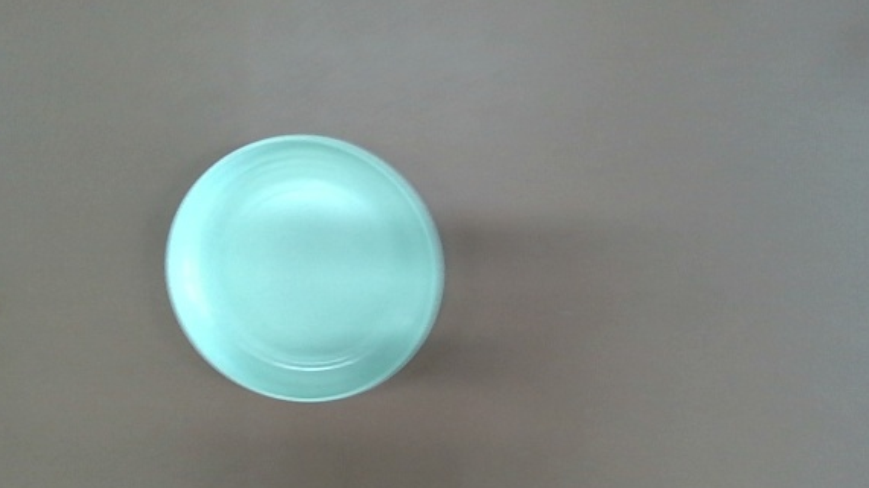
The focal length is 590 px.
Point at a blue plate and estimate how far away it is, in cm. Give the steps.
Position in the image: (306, 256)
Edges: (166, 268), (442, 268)
Span in pixels = 442 - 166 = 276 px
Actual span ≈ 19.9 cm
Distance = focal length * actual span / span in pixels = 590 * 19.9 / 276 = 42.5 cm
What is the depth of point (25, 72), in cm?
41.4
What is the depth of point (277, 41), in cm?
40.9
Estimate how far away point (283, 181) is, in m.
0.43
